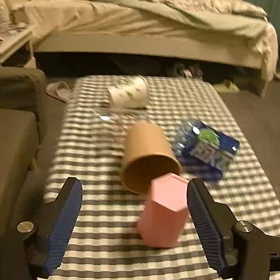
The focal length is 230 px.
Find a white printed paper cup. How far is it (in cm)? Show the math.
Location: (129, 93)
Edges: (109, 95), (149, 92)
Apparent span = √((149 - 109)² + (95 - 92)²) = 40 px
True span ≈ 8.6 cm
Depth = focal length × true span / apparent span = 230 × 8.6 / 40 = 49.5 cm
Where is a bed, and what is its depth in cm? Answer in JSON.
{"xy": [142, 26], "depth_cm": 140.9}
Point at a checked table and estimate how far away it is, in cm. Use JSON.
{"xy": [105, 272], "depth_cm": 24.4}
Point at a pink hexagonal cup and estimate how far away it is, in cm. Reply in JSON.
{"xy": [163, 212], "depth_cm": 23.3}
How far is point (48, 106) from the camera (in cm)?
137.6
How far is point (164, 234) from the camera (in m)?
0.26
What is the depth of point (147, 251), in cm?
27.1
